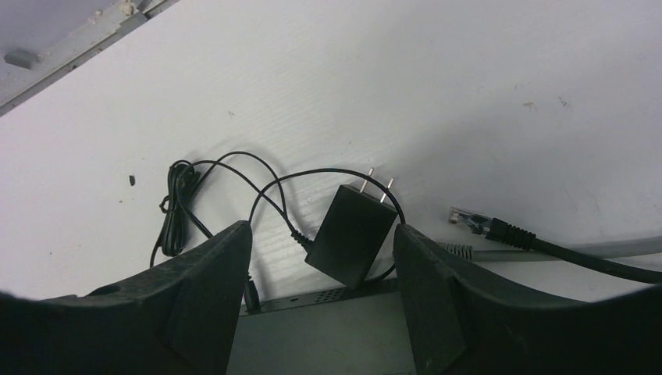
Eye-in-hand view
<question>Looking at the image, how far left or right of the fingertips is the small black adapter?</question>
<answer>Estimate: 20 mm right.</answer>
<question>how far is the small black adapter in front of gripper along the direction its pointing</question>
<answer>23 mm.</answer>
